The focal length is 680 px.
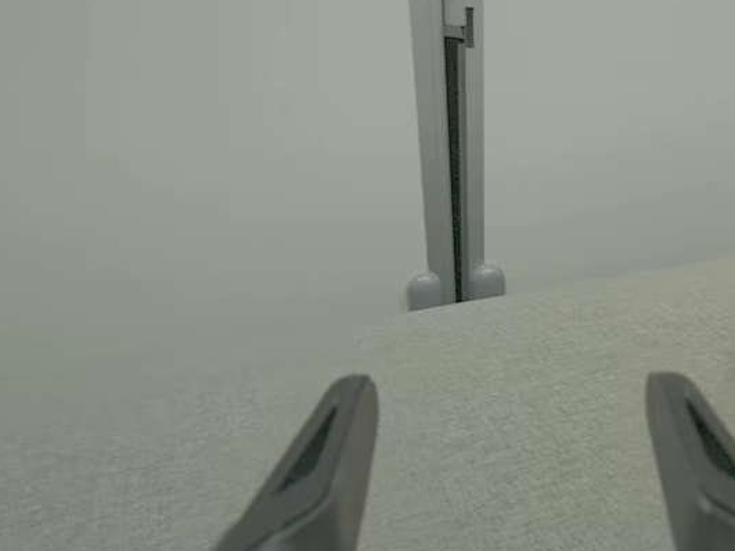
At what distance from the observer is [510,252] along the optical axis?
2.517 ft

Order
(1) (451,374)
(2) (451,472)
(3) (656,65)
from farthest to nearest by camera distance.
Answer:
(3) (656,65) → (1) (451,374) → (2) (451,472)

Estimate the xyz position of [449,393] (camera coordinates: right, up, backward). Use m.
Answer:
(0.040, -0.058, -0.329)

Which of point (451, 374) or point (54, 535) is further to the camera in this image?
point (451, 374)

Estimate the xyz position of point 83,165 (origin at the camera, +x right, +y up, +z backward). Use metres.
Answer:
(-0.237, 0.092, -0.665)

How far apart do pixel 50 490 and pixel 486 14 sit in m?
0.544

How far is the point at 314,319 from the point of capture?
75.9cm

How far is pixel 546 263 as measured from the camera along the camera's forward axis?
0.781 metres

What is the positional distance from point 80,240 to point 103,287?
0.049 m

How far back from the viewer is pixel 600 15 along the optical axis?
2.201 ft

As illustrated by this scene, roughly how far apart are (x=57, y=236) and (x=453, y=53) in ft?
1.312

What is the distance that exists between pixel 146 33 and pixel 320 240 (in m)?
0.230

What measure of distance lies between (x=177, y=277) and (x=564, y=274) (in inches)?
16.36

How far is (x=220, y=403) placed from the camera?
1.160 feet

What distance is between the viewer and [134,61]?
2.091 feet

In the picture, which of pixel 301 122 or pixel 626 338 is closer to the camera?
pixel 626 338

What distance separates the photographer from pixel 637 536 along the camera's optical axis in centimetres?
22.5

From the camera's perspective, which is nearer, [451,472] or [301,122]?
[451,472]

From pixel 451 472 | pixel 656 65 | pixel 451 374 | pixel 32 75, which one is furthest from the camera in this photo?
pixel 656 65

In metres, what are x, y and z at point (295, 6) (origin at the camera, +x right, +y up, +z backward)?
(-0.057, 0.230, -0.638)

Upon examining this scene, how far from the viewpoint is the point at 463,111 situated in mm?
699

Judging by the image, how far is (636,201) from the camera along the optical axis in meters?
0.765

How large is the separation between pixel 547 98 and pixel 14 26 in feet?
1.510
